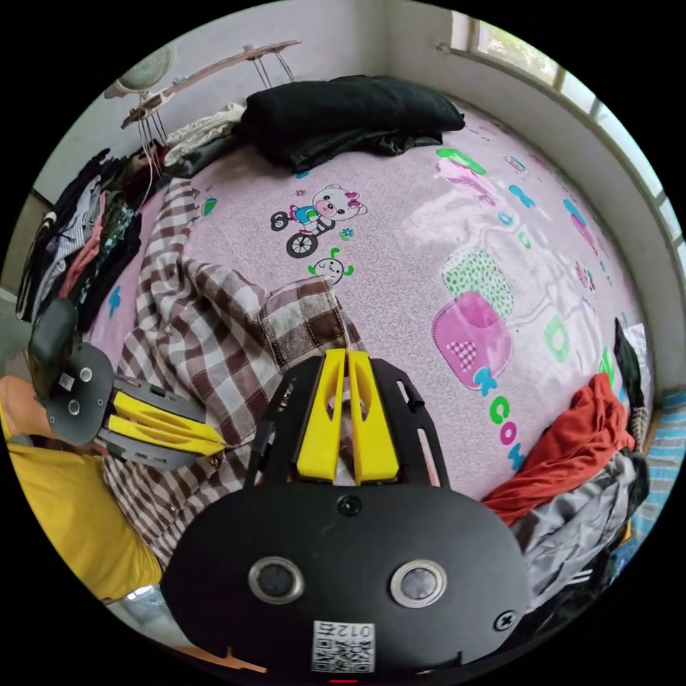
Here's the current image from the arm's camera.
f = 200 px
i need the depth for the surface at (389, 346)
around 24.4 centimeters
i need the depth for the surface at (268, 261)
around 27.4 centimeters
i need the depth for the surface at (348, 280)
around 26.1 centimeters
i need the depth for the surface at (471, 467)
around 21.4 centimeters
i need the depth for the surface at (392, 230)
around 27.0 centimeters
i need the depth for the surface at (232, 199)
around 30.6 centimeters
